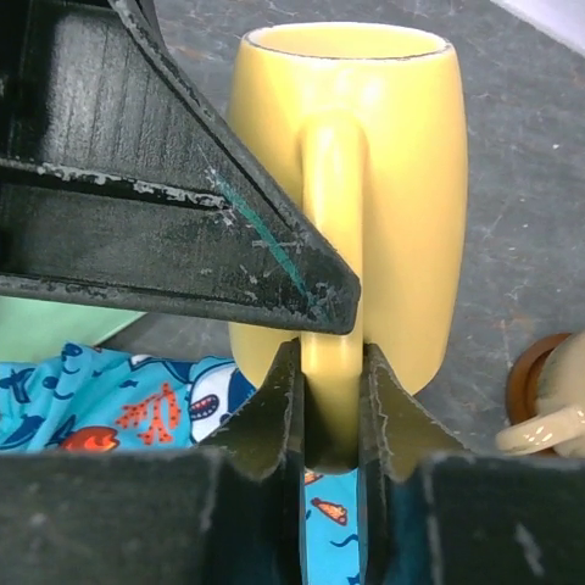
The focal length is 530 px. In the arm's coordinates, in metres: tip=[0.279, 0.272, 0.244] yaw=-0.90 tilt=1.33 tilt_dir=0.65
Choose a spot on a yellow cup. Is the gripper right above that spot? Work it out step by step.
Yellow cup: pixel (345, 102)
Going straight down, the gripper lands at: (335, 353)
Offset right in the picture ≈ -0.001 m
Offset up in the picture ≈ 0.043 m
Picture right, in the arm's axes = (cos(yaw), sin(yaw)) = (cos(-0.90), sin(-0.90)) = (0.622, -0.783)
Picture up, in the arm's axes = (-sin(yaw), cos(yaw)) = (0.783, 0.622)
Move = offset right * picture right + offset up * picture up = -0.001 * (0.622, -0.783) + 0.043 * (0.783, 0.622) = (0.033, 0.028) m
Target = tip + move = (0.279, 0.272) + (0.033, 0.028) = (0.312, 0.300) m
Length of the move = sqrt(0.033^2 + 0.028^2) = 0.043 m
Lined up (within 0.02 m)? 0.043 >= 0.02, so no
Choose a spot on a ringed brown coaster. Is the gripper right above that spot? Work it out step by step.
Ringed brown coaster: pixel (521, 386)
Going straight down, the gripper lands at: (335, 353)
Offset right in the picture ≈ 0.151 m
Offset up in the picture ≈ 0.053 m (measured parallel to the ground, though from here the point appears below the landing spot)
Picture right, in the arm's axes = (cos(yaw), sin(yaw)) = (cos(-0.90), sin(-0.90)) = (0.622, -0.783)
Picture up, in the arm's axes = (-sin(yaw), cos(yaw)) = (0.783, 0.622)
Move = offset right * picture right + offset up * picture up = 0.151 * (0.622, -0.783) + 0.053 * (0.783, 0.622) = (0.135, -0.085) m
Target = tip + move = (0.279, 0.272) + (0.135, -0.085) = (0.414, 0.187) m
Length of the move = sqrt(0.135^2 + (-0.085)^2) = 0.160 m
Lined up (within 0.02 m)? 0.160 >= 0.02, so no
